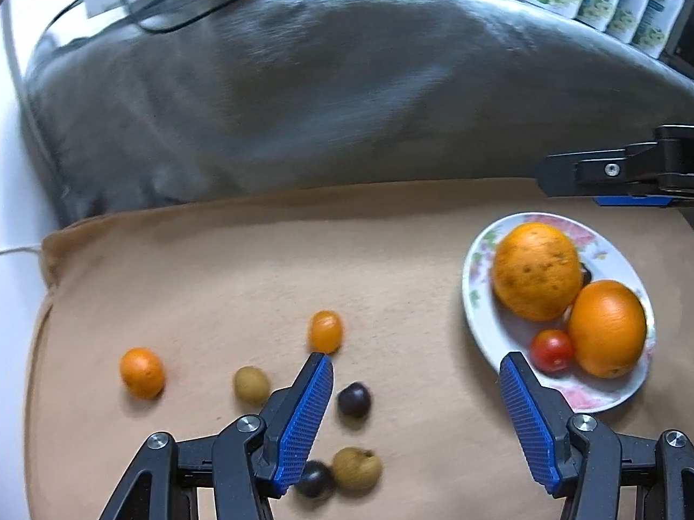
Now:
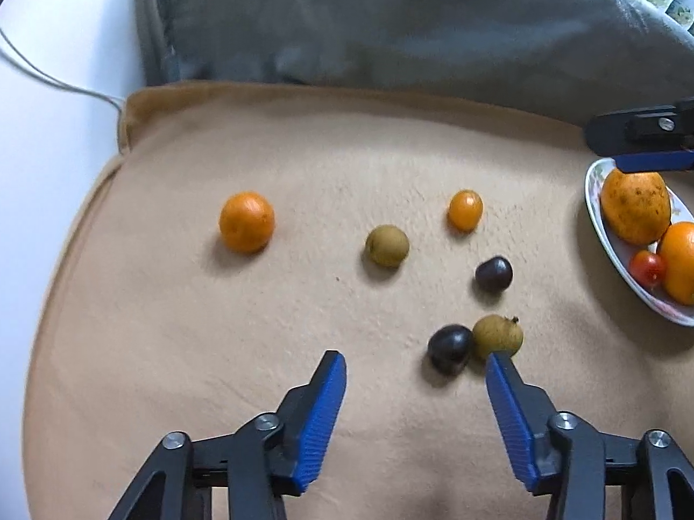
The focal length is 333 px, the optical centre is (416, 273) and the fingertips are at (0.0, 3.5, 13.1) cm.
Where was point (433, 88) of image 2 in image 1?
[295, 186]
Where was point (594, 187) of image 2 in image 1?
[481, 264]
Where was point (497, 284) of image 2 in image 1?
[359, 410]
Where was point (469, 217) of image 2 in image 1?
[329, 340]
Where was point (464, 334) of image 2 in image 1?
[320, 471]
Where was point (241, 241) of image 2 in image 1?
[140, 392]
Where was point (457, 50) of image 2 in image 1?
[303, 143]
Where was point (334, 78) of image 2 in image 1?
[203, 193]
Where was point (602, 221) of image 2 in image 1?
[491, 306]
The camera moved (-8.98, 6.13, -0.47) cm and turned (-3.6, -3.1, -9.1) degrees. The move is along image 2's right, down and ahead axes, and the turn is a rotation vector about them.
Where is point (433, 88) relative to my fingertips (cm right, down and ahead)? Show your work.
In image 1: (295, 186)
Lens distortion: too large to triangulate
Estimated depth: about 27.0 cm
Right of the camera: about 1.5 cm
Down from the camera: about -16.8 cm
From the fingertips = (right, down, depth) - fingertips = (1.5, -16.8, 27.0) - (0.0, 3.5, 13.1) = (1.5, -20.3, 13.9) cm
Between the fingers? no
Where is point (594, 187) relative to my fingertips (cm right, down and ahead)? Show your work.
In image 1: (481, 264)
Lens distortion: too large to triangulate
Estimated depth: about 25.4 cm
Right of the camera: about 15.6 cm
Down from the camera: about -7.5 cm
From the fingertips = (right, down, depth) - fingertips = (15.6, -7.5, 25.4) - (0.0, 3.5, 13.1) = (15.6, -11.0, 12.3) cm
Between the fingers? no
